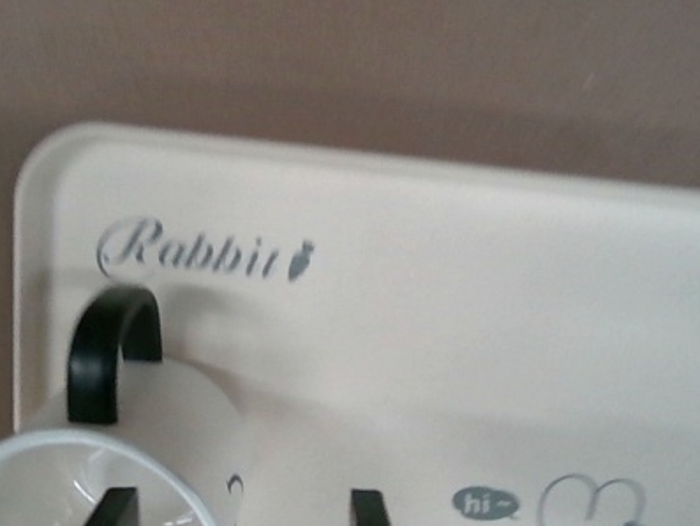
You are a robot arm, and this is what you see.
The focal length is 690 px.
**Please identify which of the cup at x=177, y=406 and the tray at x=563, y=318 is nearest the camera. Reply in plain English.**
The cup sits closer.

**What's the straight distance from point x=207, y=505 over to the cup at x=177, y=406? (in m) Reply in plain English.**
~0.043 m

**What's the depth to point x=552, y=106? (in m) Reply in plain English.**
Around 0.262 m.

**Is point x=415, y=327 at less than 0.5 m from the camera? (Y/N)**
Y.

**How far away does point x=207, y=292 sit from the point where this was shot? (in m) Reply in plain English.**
0.272 m or so.

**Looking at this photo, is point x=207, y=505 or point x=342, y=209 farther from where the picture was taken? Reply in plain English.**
Point x=342, y=209 is further away.

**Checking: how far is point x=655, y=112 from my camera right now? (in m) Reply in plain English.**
0.263 m from the camera.

